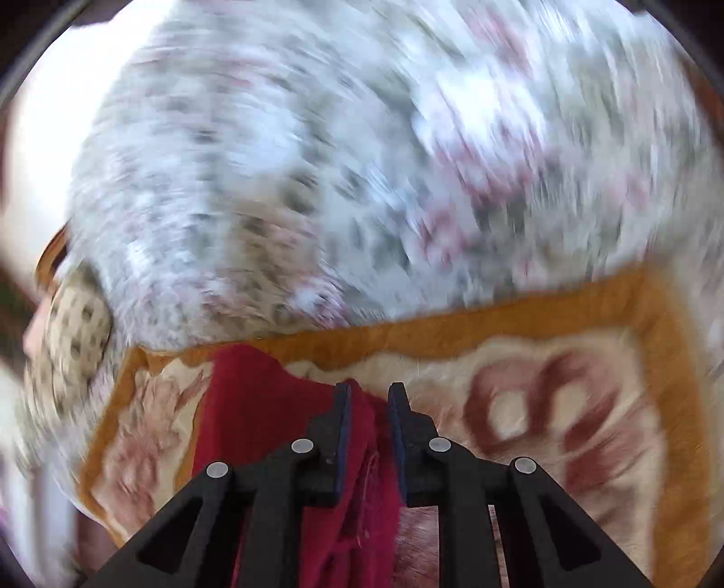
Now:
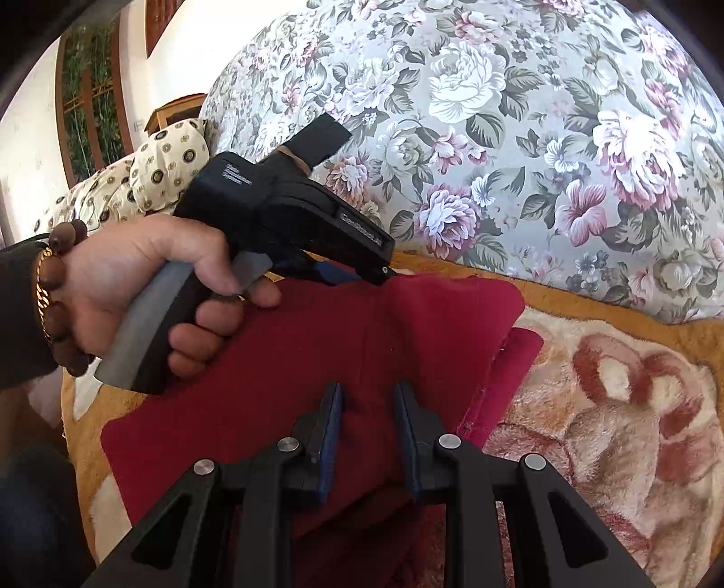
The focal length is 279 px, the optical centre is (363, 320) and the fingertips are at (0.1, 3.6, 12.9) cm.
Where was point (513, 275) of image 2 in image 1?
[397, 320]
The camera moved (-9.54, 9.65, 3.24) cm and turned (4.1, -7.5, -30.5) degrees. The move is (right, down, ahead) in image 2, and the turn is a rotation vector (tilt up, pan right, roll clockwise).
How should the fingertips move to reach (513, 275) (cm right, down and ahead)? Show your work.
Match in image 1: (397, 320)
Lens distortion: large, but it has little effect on this depth
Without the rotation = (397, 320) rotated by (-4.1, 7.5, 30.5) degrees = (423, 367)
Parallax in y = 367 − 275 = 92 px
Pixels from centre = 367 − 320 = 47 px
Depth = (focal length × move down − pixels from centre × move ahead) ÷ parallax = (279 × 9.65 − 47 × 3.24) ÷ 92 = (2692.35 − 152.28) ÷ 92 = 2540.07 ÷ 92 = 27.6 cm
Right of the camera ≈ 16.6 cm
Down from the camera ≈ -5.0 cm
From the fingertips = (right, down, depth) − fingertips = (16.6, -5.0, 27.6) − (0.1, 3.6, 12.9) = (16.5, -8.6, 14.7) cm
Between the fingers? no
